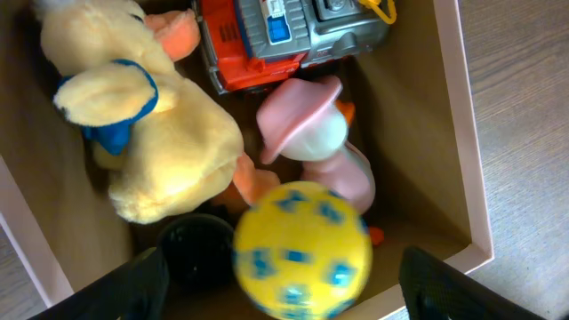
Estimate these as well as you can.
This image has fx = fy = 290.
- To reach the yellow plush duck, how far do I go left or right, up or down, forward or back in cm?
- left: 6 cm, then up: 4 cm, then forward: 4 cm
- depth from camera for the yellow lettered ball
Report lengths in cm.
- 11 cm
